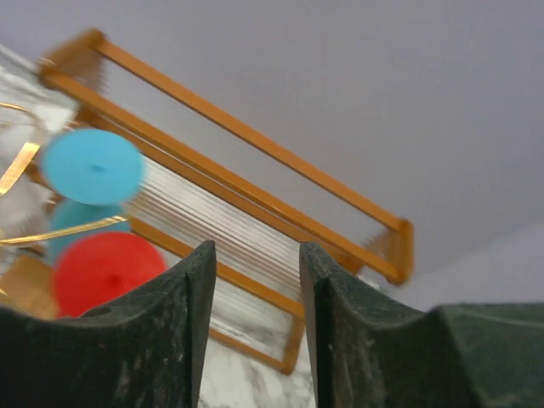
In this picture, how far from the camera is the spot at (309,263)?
12.4 cm

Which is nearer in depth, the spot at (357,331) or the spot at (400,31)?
the spot at (357,331)

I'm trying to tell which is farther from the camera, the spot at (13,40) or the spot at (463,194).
the spot at (13,40)

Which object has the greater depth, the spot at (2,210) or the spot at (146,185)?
the spot at (146,185)

